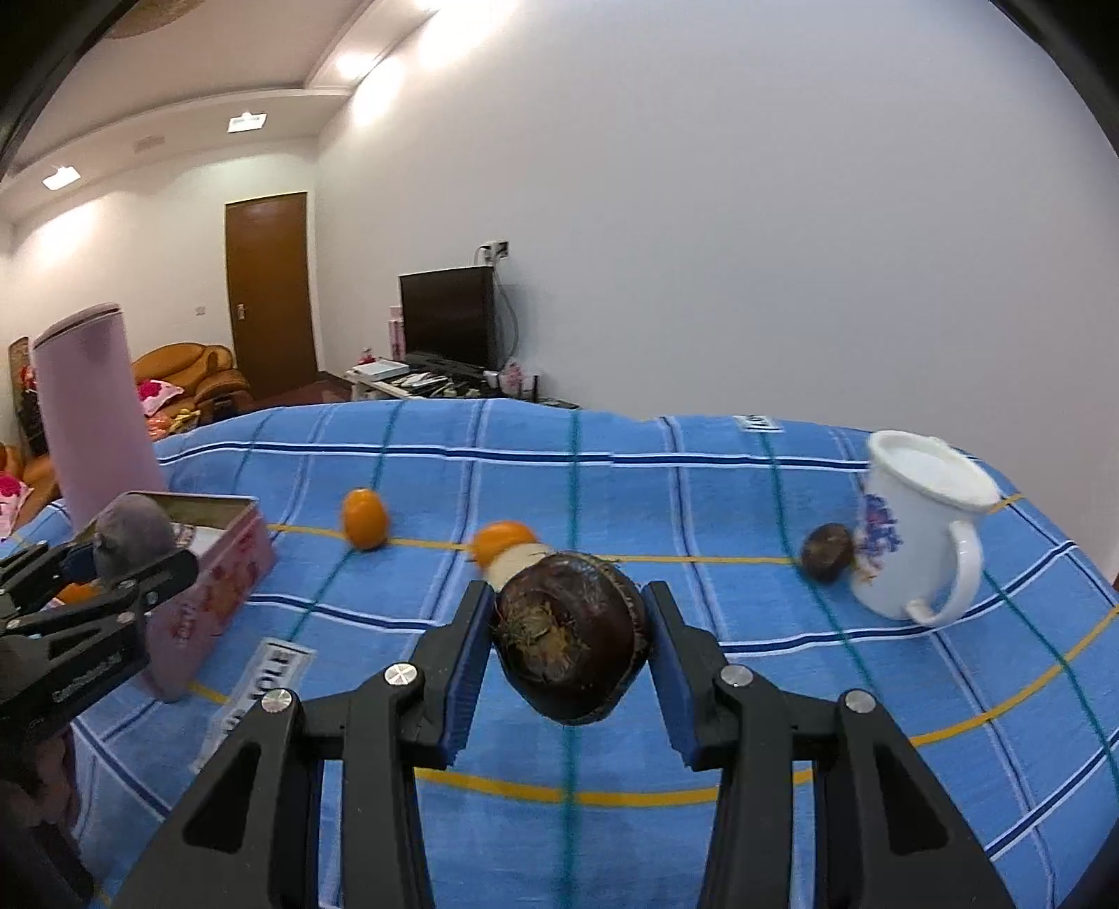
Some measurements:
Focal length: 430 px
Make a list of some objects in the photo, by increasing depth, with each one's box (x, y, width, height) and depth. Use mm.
1. cream round object: [485, 543, 70, 49], 216 mm
2. small orange fruit: [469, 521, 70, 50], 243 mm
3. small orange fruit: [341, 488, 49, 63], 270 mm
4. black television: [399, 266, 101, 103], 1827 mm
5. brown wooden door: [225, 193, 93, 207], 3240 mm

